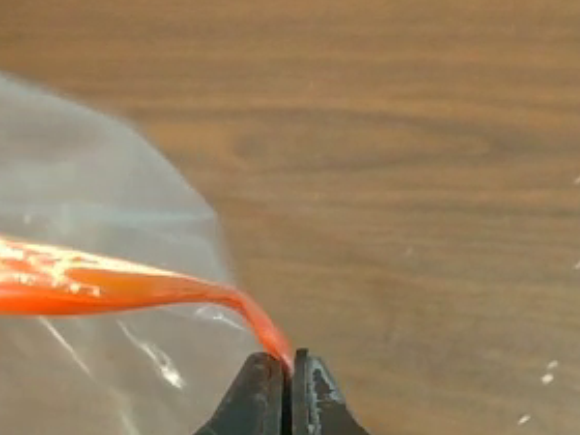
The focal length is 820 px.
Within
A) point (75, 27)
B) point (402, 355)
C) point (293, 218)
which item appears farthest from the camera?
point (75, 27)

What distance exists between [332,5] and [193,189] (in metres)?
0.116

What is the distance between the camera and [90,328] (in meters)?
0.403

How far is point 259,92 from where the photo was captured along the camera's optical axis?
0.414 meters

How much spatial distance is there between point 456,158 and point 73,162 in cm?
19.5

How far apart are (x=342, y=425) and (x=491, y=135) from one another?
29.2cm

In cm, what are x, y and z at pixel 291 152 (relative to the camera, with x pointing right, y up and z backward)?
(0.1, 3.1, -40.0)

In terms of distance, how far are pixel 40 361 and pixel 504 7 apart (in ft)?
0.934

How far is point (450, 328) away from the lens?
0.355 m

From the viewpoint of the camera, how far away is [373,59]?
404 mm

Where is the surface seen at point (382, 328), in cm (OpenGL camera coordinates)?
(4.1, -5.0, -36.3)

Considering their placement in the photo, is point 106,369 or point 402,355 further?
point 106,369

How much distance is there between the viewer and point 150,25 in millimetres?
444

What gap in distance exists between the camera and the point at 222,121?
41.5 centimetres

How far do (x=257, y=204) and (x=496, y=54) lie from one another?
13.3 centimetres

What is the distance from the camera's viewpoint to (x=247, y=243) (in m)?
0.392

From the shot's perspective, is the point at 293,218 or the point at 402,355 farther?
the point at 293,218

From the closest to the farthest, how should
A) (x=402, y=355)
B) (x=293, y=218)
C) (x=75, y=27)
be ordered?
(x=402, y=355) < (x=293, y=218) < (x=75, y=27)

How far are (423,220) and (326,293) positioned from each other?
55mm

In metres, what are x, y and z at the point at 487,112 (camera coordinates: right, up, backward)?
(0.091, 0.048, -0.380)

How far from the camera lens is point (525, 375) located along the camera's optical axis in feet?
1.118

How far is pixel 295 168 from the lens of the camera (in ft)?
1.303
